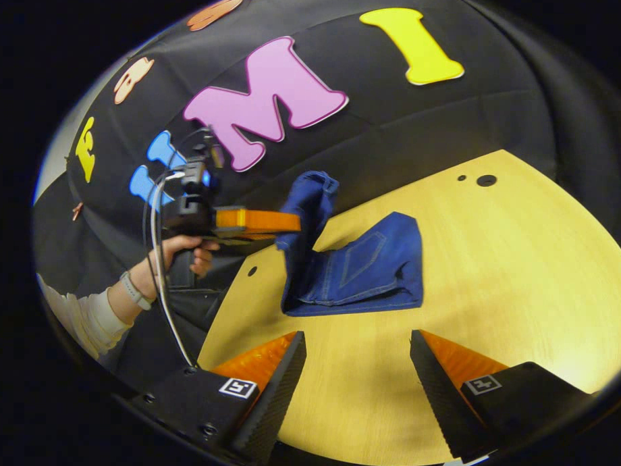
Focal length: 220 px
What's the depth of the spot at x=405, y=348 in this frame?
253mm

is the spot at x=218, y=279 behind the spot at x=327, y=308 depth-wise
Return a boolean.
true

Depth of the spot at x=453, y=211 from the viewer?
394mm

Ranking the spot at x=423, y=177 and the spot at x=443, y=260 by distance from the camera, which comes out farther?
the spot at x=423, y=177

